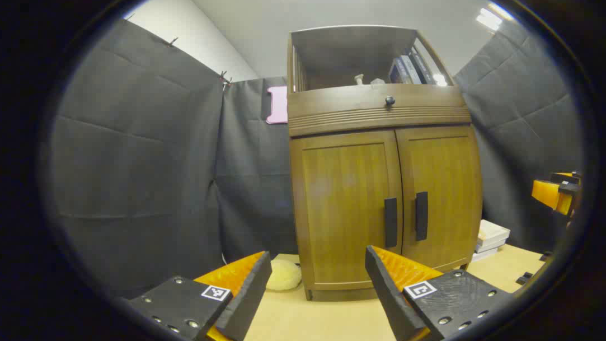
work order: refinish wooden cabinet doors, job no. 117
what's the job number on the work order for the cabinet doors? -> the job number is 117.
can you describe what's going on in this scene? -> a brown wooden cabinet with two closed doors stands on a pale surface, with dark fabric hung up around it. there are some books in the open space at the top, and a fluffy yellowish thing sits on the surface to the left of the cabinet. two black and orange gripper fingers reach in from the bottom of the view.
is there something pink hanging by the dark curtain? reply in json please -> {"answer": "yes"}
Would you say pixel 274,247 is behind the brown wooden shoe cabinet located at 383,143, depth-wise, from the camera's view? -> yes
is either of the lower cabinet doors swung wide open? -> no, both of the lower doors are shut.
